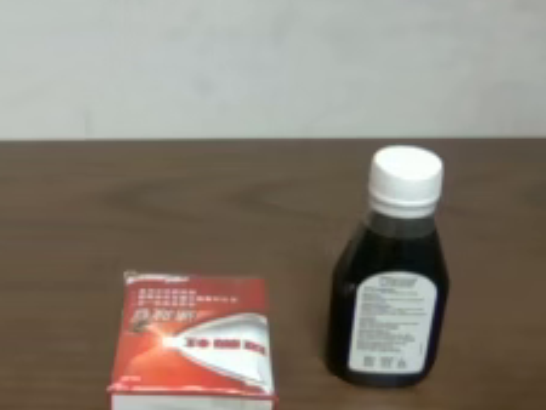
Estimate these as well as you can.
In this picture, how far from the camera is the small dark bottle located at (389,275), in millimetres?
Somewhere near 341 mm.
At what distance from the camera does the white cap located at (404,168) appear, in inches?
Roughly 12.8 in from the viewpoint.
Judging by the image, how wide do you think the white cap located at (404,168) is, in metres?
About 0.029 m, judging by the image.
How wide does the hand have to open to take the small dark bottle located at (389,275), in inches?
Just about 1.9 in.
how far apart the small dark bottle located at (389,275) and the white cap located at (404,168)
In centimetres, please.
roughly 4.7 cm
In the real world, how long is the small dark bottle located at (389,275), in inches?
close to 4.5 in
